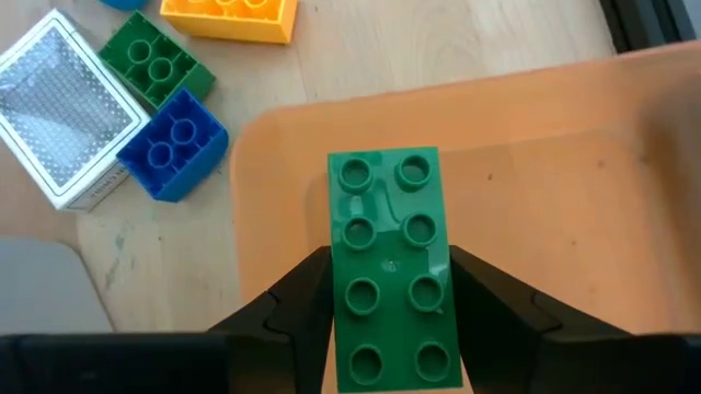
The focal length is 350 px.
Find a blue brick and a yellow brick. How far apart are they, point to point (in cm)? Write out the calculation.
Blue brick: pixel (173, 152), depth ≈ 16.6 cm
Yellow brick: pixel (232, 20), depth ≈ 17.2 cm
Gap in the image plane ≈ 7.1 cm
Depth gap = 17.2 − 16.6 = 0.6 cm
Total distance = √(gap in the image plane² + depth gap²) = √(7.1² + 0.6²) = 7.1 cm
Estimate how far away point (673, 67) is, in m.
0.124
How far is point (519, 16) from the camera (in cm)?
18.2
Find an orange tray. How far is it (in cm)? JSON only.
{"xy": [567, 141], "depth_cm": 17.2}
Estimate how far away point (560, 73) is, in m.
0.117
